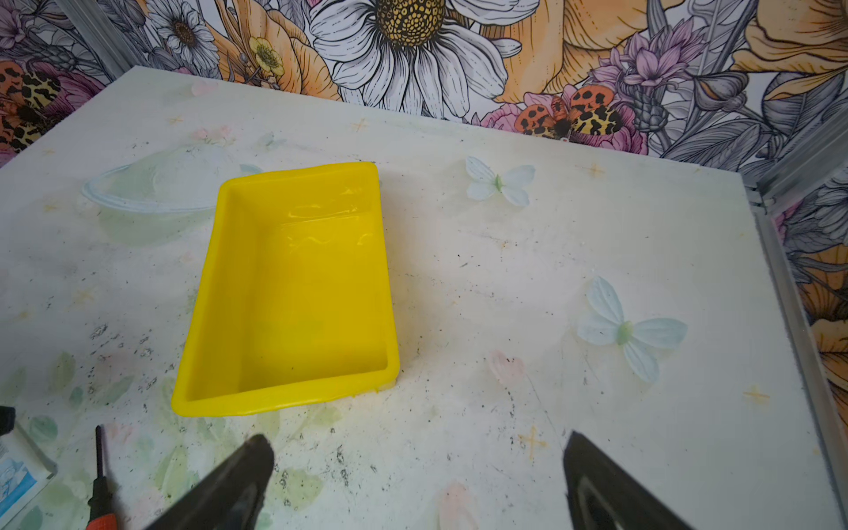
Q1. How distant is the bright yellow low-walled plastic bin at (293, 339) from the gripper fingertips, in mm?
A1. 269

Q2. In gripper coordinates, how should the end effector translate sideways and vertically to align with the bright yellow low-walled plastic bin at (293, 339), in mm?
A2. 132 to the left; 116 down

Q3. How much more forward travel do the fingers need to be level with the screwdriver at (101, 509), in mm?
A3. 84

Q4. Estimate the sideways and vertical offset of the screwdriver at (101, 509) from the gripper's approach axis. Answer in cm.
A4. 26.8 to the left; 19.0 down

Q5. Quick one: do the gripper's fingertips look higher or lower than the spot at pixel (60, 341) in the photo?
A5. lower

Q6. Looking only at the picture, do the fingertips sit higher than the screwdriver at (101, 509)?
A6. yes

